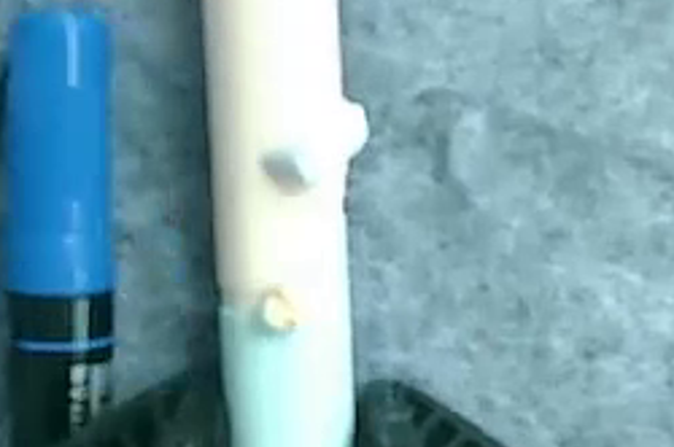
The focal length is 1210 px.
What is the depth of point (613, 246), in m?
0.120
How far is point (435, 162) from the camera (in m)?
0.118
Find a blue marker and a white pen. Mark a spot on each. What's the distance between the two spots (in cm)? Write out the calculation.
Blue marker: pixel (57, 230), depth ≈ 11.1 cm
White pen: pixel (287, 127), depth ≈ 10.8 cm
Difference in the image plane ≈ 2.3 cm
Depth difference = 11.1 − 10.8 = 0.3 cm
Straight-line distance = √(difference in the image plane² + depth difference²) = √(2.3² + 0.3²) = 2.3 cm
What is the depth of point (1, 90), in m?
0.116
